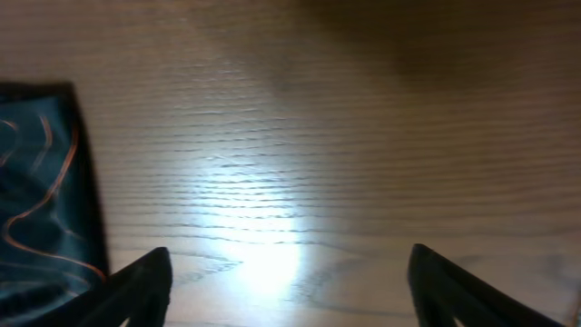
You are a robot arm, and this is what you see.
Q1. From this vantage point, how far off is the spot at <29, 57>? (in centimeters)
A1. 16 cm

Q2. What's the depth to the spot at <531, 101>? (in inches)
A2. 7 in

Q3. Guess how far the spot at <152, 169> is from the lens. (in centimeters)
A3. 19 cm

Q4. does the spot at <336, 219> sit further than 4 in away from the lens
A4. Yes

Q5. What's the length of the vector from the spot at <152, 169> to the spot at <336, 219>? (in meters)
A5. 0.12 m

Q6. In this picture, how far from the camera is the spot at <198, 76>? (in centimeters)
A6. 17 cm

